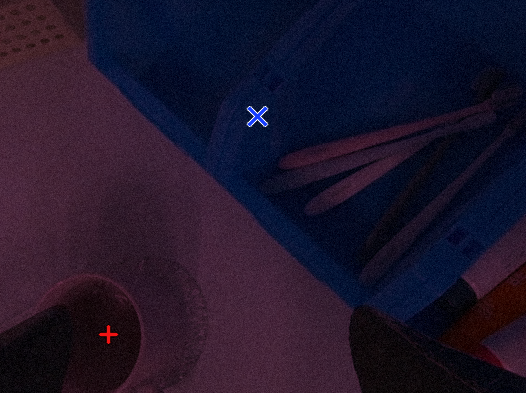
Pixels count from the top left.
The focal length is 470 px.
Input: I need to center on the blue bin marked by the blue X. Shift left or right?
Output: right
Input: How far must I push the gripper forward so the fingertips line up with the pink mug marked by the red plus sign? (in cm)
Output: 12.5 centimeters
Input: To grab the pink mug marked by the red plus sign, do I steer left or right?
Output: left
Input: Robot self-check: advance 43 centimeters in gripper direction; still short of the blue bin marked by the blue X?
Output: no
